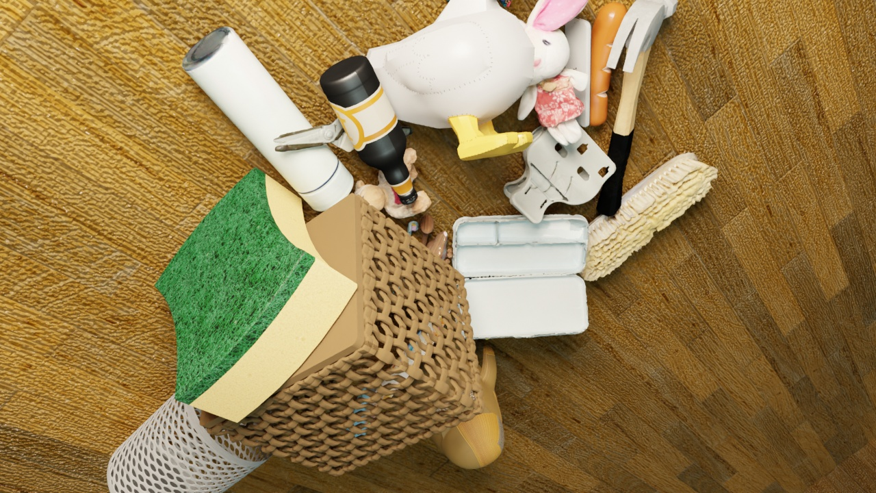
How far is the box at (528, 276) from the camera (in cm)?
94.4
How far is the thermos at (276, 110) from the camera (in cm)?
71.2
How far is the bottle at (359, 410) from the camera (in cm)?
106.1
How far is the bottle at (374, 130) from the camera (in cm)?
71.8
